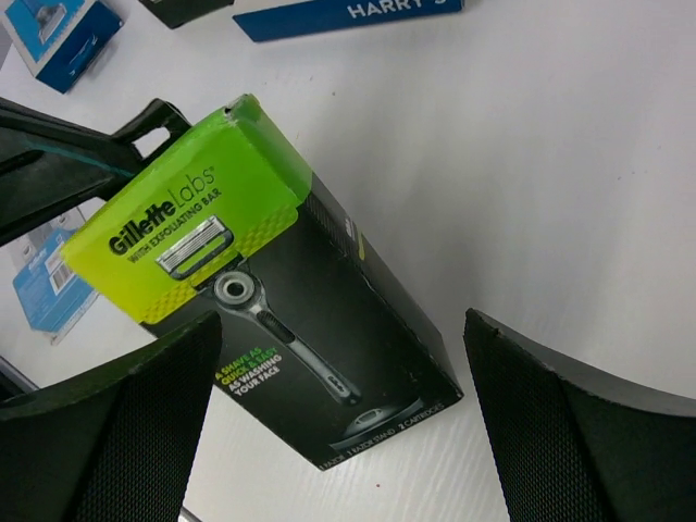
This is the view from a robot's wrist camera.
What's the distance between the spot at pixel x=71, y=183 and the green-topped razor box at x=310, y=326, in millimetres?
approx. 116 mm

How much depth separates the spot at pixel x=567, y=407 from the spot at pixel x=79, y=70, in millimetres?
approx. 403 mm

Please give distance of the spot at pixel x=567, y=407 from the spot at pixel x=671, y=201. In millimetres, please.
approx. 214 mm

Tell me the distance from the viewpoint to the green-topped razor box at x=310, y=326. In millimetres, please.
approx. 195 mm

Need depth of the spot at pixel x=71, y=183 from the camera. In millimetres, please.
approx. 172 mm

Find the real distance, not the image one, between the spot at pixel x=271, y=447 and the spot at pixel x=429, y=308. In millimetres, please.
approx. 151 mm

